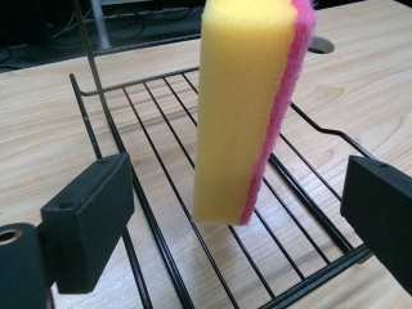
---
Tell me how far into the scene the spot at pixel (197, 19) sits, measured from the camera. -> 1863 millimeters
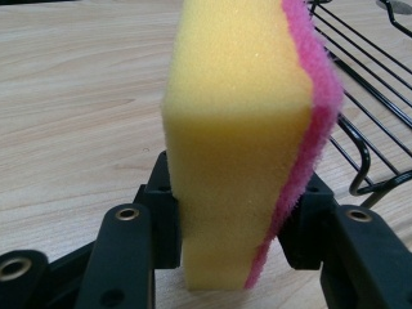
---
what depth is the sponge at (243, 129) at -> 53 millimeters
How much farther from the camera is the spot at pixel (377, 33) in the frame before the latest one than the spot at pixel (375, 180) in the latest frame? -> 217 millimeters
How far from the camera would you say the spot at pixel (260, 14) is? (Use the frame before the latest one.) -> 73 millimeters
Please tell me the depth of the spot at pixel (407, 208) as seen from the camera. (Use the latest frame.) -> 169 millimeters
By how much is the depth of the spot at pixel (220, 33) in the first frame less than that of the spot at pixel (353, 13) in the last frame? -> 274 millimeters
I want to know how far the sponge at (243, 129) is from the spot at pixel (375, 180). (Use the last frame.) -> 165 millimeters
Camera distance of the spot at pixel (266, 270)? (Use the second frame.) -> 137 millimeters
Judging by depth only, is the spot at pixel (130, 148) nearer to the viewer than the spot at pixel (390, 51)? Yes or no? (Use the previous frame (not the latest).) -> yes
